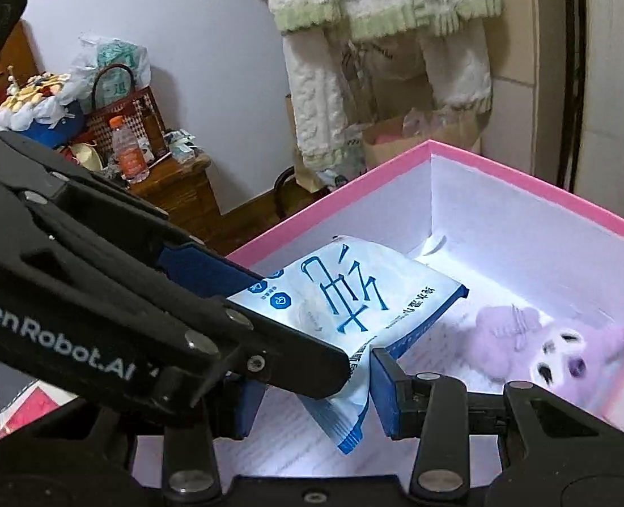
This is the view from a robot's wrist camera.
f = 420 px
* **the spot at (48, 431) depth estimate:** 6.4cm
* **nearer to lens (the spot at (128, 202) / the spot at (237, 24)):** the spot at (128, 202)
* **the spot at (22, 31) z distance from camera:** 85.0cm
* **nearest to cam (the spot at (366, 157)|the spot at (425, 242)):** the spot at (425, 242)
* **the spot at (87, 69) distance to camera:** 94.4cm
